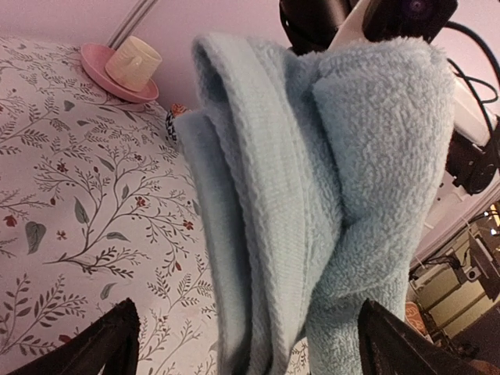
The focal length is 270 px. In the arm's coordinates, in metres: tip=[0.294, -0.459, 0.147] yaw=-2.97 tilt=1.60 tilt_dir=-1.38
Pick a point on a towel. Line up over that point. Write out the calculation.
Towel: at (329, 130)
Spot straight below the gripper: (248, 318)
Offset right in the picture ≈ -0.028 m, after correcting for the viewing angle (in raw pixels, the point is right of the landing spot)
Offset up in the picture ≈ 0.015 m
Picture right, in the arm's axes = (cos(yaw), sin(yaw)) = (cos(-2.97), sin(-2.97)) = (-0.985, -0.171)
Picture up, in the arm's axes = (-sin(yaw), cos(yaw)) = (0.171, -0.985)
Move = offset right * picture right + offset up * picture up = -0.028 * (-0.985, -0.171) + 0.015 * (0.171, -0.985) = (0.030, -0.010) m
Target = tip + move = (0.294, -0.459) + (0.030, -0.010) = (0.324, -0.469) m
Length of the move = sqrt(0.030^2 + (-0.010)^2) = 0.032 m
Lined up to begin with (within 0.02 m)? 0.032 >= 0.02, so no
